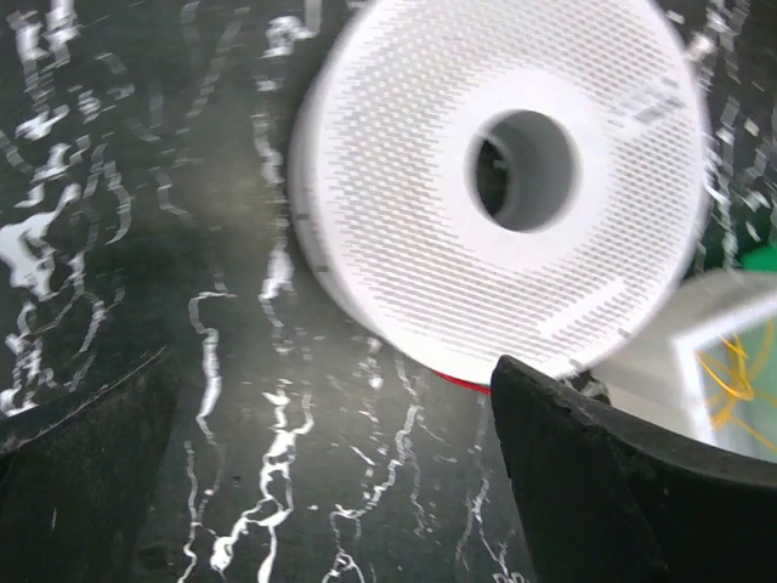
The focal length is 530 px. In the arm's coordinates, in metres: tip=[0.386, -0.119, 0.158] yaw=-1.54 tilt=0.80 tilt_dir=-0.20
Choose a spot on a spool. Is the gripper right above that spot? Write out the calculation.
Spool: at (529, 97)
Spot straight below the gripper: (275, 302)
Error right in the picture ≈ 0.107 m
Error up in the picture ≈ 0.097 m
Picture right, in the arm's axes = (cos(yaw), sin(yaw)) = (cos(-1.54), sin(-1.54)) = (0.031, -1.000)
Picture up, in the arm's axes = (-sin(yaw), cos(yaw)) = (1.000, 0.031)
Move = error right · picture right + error up · picture up = 0.107 · (0.031, -1.000) + 0.097 · (1.000, 0.031) = (0.100, -0.104) m
New position = tip + move = (0.386, -0.119) + (0.100, -0.104) = (0.486, -0.223) m
Distance to move = √(0.100² + (-0.104)²) = 0.144 m
Lined up (within 0.02 m)? 0.144 ≥ 0.02, so no
